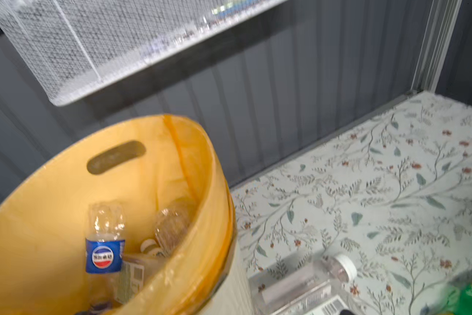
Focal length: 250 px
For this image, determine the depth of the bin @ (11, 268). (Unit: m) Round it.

0.27 meters or so.

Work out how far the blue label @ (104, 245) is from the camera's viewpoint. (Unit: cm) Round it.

33 centimeters, roughly.

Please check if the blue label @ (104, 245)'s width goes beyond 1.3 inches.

Yes.

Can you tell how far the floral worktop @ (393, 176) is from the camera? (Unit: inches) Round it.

20 inches.

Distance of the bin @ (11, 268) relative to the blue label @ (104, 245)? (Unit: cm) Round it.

That's roughly 10 centimeters.

